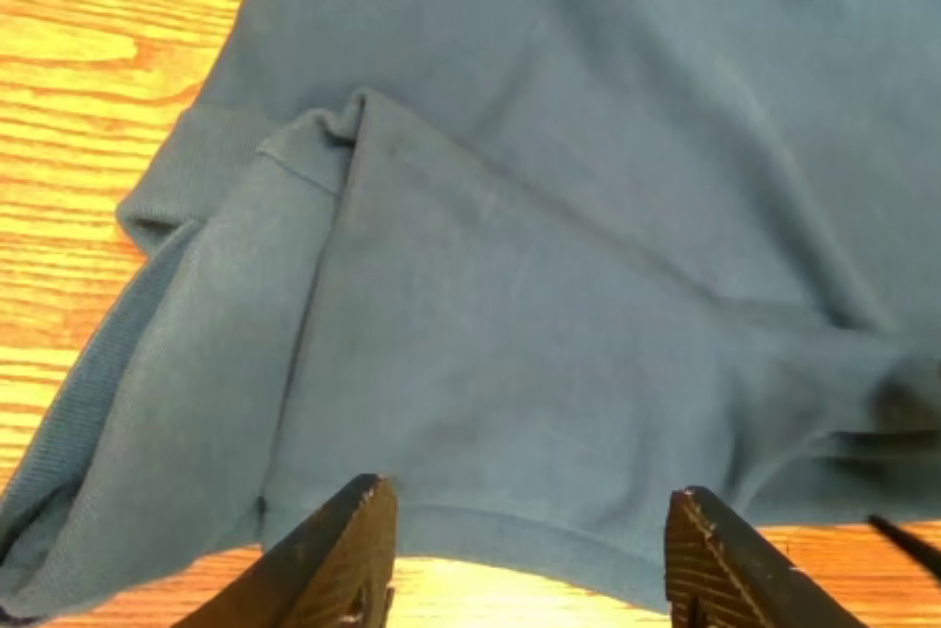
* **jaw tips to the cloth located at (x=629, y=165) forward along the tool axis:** 23 centimeters.
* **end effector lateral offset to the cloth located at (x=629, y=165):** 4 centimeters right.
